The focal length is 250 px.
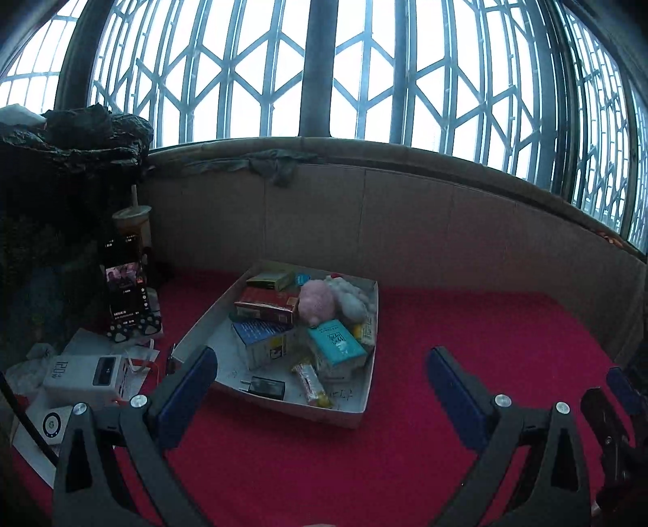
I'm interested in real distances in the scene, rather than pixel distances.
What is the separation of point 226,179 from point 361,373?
1.448 ft

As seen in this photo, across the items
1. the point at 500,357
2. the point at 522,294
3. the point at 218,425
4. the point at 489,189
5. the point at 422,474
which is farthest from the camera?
the point at 522,294

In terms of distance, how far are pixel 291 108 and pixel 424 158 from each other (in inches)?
15.31

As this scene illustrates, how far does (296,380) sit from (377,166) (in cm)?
43.4

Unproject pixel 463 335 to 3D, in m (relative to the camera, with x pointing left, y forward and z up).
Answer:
(-0.272, 0.413, -0.116)

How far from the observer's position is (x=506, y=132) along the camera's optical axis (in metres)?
0.573

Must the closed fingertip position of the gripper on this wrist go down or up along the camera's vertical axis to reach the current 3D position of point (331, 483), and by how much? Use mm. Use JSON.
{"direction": "down", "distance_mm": 184}

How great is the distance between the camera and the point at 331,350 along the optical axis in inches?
11.55

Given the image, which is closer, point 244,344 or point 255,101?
point 244,344

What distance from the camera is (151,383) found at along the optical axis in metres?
0.264

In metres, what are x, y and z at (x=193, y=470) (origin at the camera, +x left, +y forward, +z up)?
(0.138, 0.181, -0.211)

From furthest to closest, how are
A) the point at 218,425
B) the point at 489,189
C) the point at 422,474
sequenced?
the point at 489,189 → the point at 218,425 → the point at 422,474

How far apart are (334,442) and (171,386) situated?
0.782ft

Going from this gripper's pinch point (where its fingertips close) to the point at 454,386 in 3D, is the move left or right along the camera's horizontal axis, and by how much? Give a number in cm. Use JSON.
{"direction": "right", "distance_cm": 5.0}

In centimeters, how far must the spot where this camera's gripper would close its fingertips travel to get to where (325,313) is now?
21.2

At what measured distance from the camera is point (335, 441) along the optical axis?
242 mm

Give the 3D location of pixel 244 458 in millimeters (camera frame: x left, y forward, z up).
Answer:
(84, 209, -201)

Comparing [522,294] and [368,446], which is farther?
[522,294]

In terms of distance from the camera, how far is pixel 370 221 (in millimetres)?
504

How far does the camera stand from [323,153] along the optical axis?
18.42 inches

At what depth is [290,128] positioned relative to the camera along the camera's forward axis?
607 millimetres

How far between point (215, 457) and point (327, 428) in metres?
0.137

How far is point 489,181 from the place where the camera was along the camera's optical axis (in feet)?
1.591

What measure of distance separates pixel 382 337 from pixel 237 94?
73.4 centimetres

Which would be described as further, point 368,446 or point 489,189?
point 489,189

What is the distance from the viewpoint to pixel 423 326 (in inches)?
17.27

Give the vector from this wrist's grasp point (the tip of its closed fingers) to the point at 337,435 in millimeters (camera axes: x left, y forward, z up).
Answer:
(-20, 119, -154)
